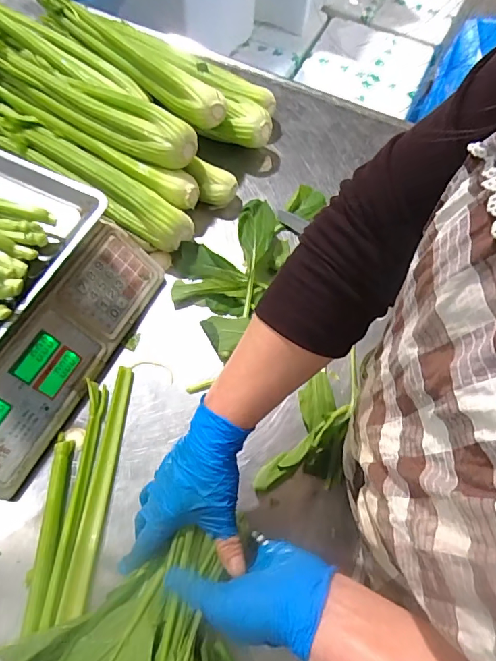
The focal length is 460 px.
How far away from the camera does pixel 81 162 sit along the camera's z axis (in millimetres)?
654

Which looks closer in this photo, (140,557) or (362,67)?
(140,557)

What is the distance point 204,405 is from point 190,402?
16.6 cm

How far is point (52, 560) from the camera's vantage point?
1.524 ft

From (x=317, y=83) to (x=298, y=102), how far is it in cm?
69.4

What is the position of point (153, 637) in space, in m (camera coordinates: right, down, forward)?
(-0.082, 0.268, 0.397)

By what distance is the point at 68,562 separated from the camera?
46.5cm

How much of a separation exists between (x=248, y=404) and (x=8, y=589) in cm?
31.9

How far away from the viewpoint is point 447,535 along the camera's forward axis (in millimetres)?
245

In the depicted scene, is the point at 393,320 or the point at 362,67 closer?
the point at 393,320

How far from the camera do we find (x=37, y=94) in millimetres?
692

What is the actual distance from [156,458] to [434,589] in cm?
33.8

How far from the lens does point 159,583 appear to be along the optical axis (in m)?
0.42

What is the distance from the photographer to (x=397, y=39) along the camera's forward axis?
1512 mm

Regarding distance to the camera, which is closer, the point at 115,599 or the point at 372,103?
the point at 115,599

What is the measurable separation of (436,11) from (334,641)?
193.3 centimetres

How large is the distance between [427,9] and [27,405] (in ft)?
6.00

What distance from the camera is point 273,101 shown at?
0.77 meters

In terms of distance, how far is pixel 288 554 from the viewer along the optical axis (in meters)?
0.37

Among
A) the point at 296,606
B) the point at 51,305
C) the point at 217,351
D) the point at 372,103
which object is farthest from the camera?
the point at 372,103

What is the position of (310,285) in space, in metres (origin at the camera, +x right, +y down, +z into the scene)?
(0.050, -0.035, 0.359)

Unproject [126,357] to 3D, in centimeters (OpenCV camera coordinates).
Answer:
(-15.3, 3.4, 57.8)

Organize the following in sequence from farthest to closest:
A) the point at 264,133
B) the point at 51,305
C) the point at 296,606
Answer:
1. the point at 264,133
2. the point at 51,305
3. the point at 296,606
